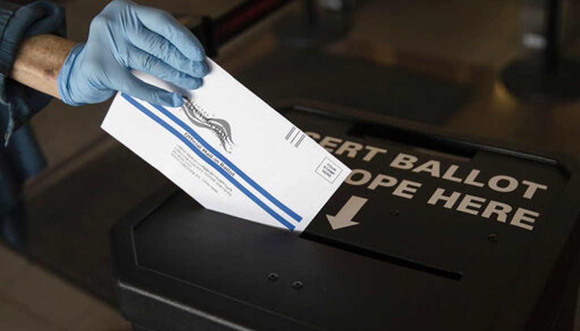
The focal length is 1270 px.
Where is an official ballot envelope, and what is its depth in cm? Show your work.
Position in the image: (230, 151)
Edge pixels: (114, 101), (331, 195)
Size in the image = √((331 − 114)² + (195 − 101)²) = 236 px
Actual size ≈ 18.3 cm
Distance from the camera = focal length × actual size / size in the image = 1270 × 18.3 / 236 = 98.5 cm
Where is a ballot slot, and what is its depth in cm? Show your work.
Position in the image: (386, 257)
Edge pixels: (300, 235), (461, 276)
Size in the image = √((461 − 300)² + (276 − 235)²) = 166 px
Actual size ≈ 12.6 cm
Distance from the camera = focal length × actual size / size in the image = 1270 × 12.6 / 166 = 96.4 cm
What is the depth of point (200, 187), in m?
1.013
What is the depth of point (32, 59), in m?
1.089
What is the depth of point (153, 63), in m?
0.979
